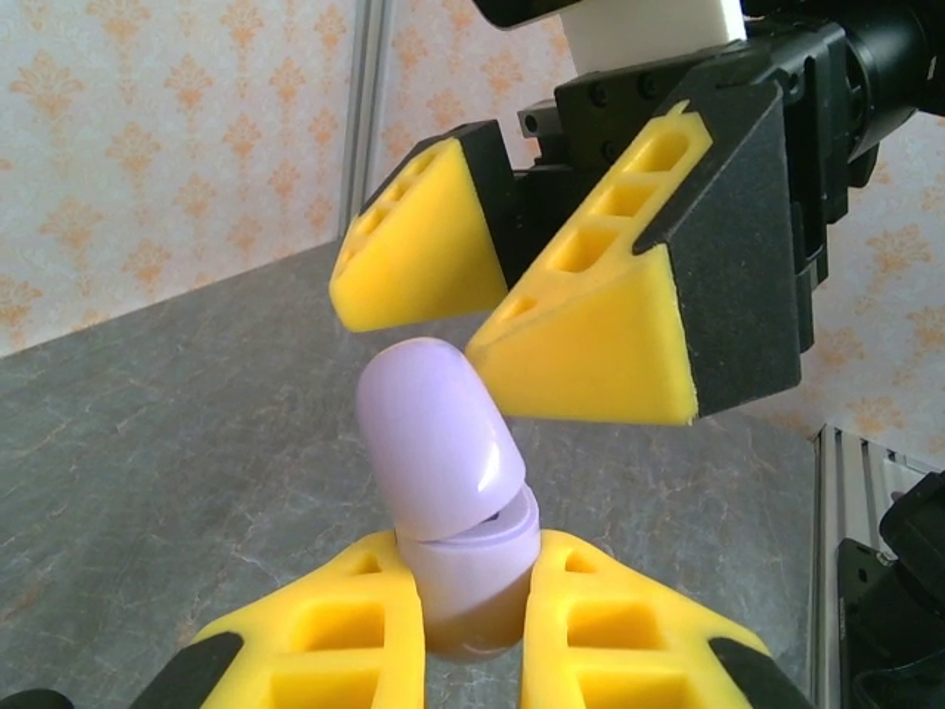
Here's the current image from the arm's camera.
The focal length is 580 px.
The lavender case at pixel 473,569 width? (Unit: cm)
Around 1.9 cm, I'd say.
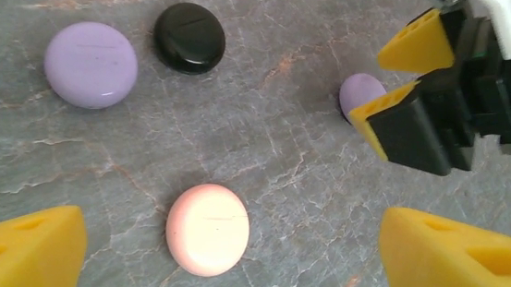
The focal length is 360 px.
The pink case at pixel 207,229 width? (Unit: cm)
Around 4.8 cm, I'd say.
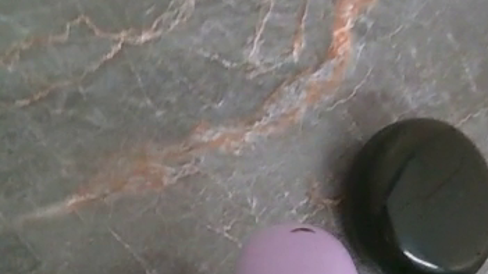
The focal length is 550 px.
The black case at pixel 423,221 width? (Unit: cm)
Around 4.7 cm, I'd say.
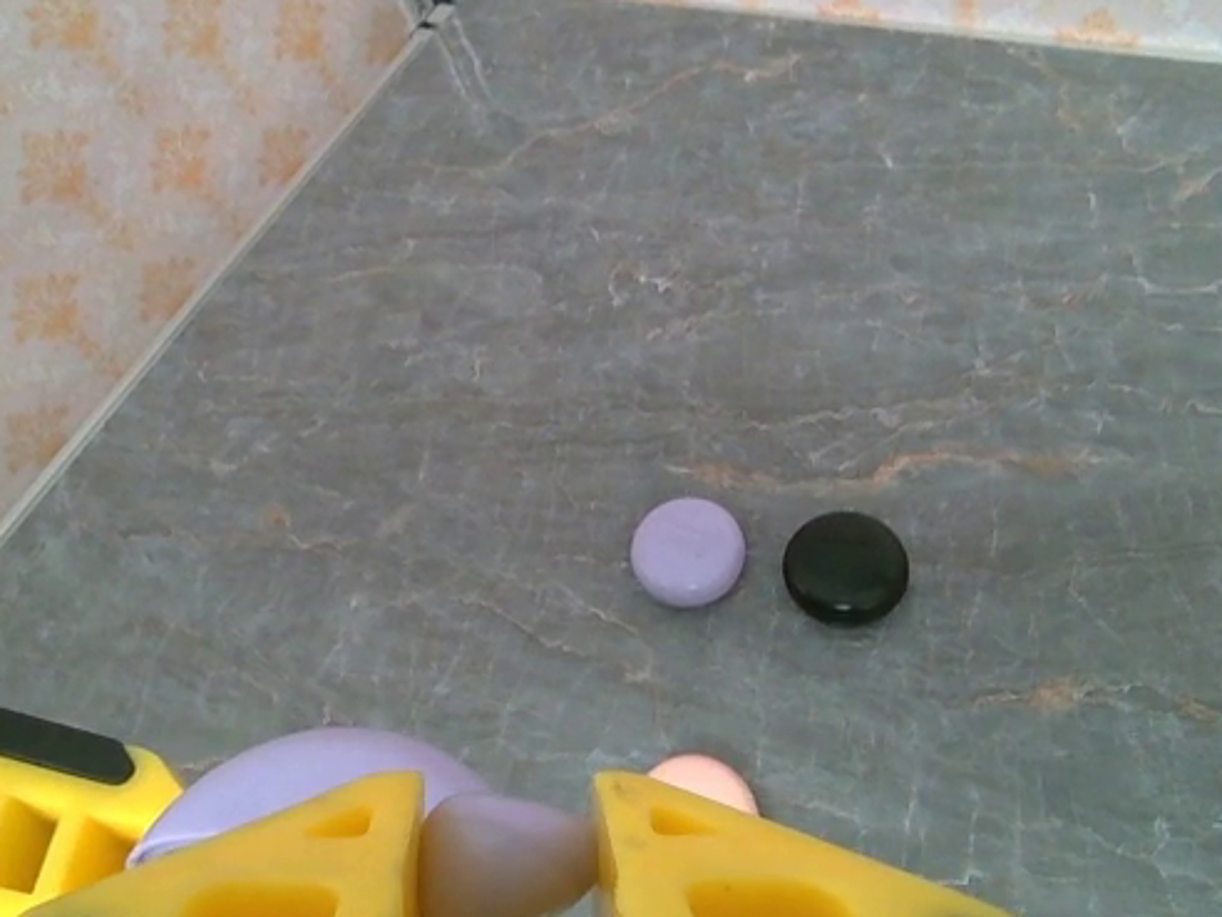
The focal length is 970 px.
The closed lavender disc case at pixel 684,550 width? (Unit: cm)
Around 4.9 cm, I'd say.
